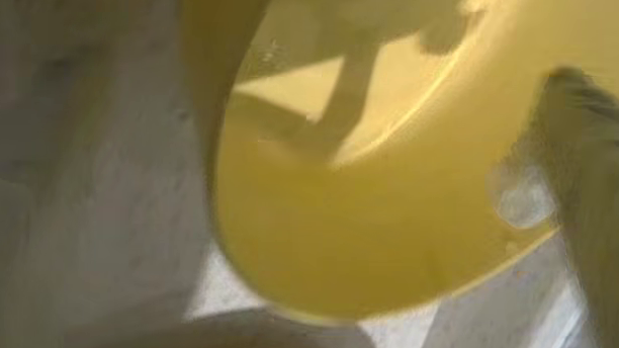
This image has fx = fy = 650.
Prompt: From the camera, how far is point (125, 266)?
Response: 171 mm

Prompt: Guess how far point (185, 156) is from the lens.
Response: 159 mm

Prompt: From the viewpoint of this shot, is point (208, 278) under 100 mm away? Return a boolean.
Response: false

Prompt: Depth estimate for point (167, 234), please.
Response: 170 mm

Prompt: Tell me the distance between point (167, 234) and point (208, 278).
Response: 23 mm

